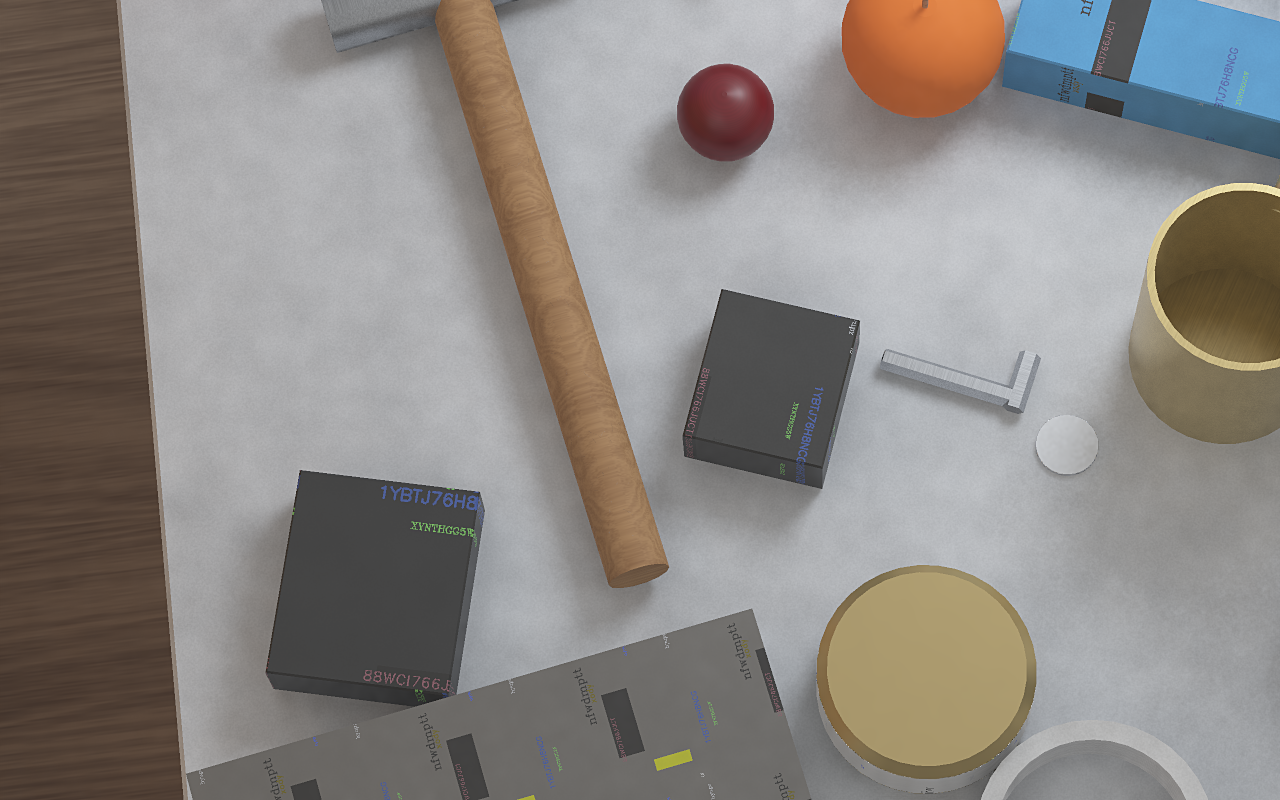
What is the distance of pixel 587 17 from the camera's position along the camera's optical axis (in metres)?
1.70

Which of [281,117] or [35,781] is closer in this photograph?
[281,117]

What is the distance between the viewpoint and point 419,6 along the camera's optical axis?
5.509ft

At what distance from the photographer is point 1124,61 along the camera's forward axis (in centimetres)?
164.3

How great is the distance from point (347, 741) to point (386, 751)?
0.052 ft

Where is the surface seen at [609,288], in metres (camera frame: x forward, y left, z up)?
(1.662, 0.012, 0.045)

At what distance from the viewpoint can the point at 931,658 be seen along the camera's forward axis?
5.163 ft

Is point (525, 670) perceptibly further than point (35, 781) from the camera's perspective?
No

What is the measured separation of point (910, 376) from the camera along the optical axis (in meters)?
1.64

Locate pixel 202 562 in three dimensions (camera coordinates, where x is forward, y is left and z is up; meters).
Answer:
(1.633, 0.175, -0.065)

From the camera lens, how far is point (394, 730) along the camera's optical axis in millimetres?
1576

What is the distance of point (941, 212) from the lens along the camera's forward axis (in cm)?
166.7

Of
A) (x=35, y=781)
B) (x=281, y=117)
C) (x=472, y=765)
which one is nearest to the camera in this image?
(x=472, y=765)

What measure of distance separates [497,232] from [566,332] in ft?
0.21

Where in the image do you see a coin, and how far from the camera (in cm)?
(1067, 445), 163.2 cm

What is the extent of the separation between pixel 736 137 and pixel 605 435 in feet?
0.44

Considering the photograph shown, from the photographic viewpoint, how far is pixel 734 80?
164.7cm

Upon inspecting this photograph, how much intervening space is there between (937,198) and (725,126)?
95mm
